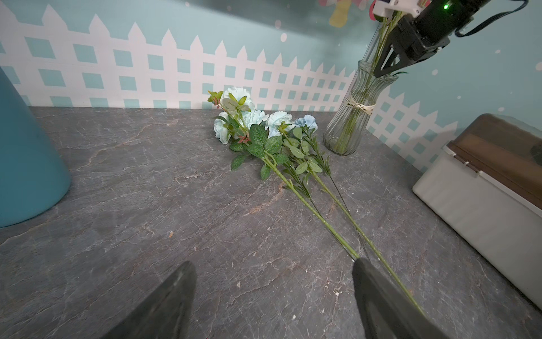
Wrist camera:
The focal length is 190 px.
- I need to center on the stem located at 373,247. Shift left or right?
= right
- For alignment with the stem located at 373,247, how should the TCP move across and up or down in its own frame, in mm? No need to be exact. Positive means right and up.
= [176, -185]
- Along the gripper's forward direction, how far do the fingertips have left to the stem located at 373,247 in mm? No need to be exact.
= 172
